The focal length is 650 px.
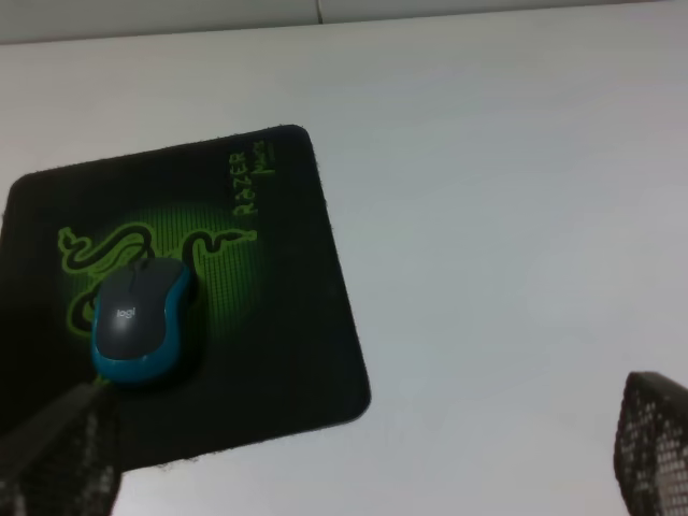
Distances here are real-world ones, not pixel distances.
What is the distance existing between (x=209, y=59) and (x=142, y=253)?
9.23 inches

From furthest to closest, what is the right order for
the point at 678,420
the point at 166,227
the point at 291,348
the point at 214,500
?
the point at 166,227 → the point at 291,348 → the point at 214,500 → the point at 678,420

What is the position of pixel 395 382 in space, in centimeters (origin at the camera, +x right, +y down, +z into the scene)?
(3.2, 7.3, 39.3)

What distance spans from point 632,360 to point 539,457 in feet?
0.281

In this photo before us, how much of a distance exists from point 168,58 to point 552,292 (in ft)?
1.389

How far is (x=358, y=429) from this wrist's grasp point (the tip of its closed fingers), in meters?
0.265

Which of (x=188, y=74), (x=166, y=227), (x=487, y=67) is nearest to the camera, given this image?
(x=166, y=227)

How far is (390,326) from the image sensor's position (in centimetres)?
41.7

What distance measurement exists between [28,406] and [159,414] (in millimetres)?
86

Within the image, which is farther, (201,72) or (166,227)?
(201,72)

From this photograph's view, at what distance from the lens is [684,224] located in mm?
445

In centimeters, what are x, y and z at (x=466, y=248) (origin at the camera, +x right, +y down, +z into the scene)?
(8.6, -1.0, 45.0)

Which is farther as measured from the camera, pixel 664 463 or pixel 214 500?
pixel 214 500

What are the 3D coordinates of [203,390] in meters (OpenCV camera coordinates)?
(-0.085, 0.079, 0.400)

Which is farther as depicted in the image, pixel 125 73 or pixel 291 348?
pixel 125 73

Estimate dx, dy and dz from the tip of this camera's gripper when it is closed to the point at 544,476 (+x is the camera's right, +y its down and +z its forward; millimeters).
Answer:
(104, 84, 230)

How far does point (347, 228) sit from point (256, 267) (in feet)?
0.237

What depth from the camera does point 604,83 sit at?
21.29 inches

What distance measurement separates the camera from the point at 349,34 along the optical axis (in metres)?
0.620

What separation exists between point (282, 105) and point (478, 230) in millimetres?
214

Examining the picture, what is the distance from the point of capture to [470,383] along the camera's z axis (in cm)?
38.8

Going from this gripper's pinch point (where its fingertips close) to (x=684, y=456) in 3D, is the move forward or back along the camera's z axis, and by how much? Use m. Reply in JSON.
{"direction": "back", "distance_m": 0.022}

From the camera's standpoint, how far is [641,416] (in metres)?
0.110

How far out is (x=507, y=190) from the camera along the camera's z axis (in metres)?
0.479

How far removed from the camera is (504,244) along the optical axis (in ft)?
1.472

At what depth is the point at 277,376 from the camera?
0.401 meters

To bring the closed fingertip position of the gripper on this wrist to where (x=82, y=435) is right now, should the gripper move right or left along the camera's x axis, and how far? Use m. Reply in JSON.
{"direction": "left", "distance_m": 0.046}
